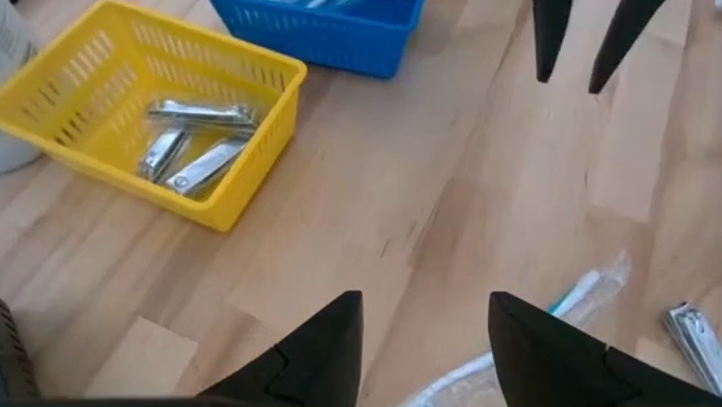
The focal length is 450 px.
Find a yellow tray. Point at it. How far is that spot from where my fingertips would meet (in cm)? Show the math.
Where the fingertips would meet: at (429, 315), depth ≈ 11.0 cm
Yellow tray: at (131, 58), depth ≈ 31.4 cm
Ahead = object depth - fingertip depth = 31.4 - 11.0 = 20.4 cm
Right of the fingertips ≈ -19.2 cm
Down from the fingertips ≈ -14.6 cm
Total distance = sqrt(ahead^2 + right^2 + down^2) = sqrt(20.4^2 + (-19.2)^2 + (-14.6)^2) = 31.6 cm
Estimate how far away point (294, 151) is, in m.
0.312
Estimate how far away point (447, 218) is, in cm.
29.4
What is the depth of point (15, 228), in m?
0.278
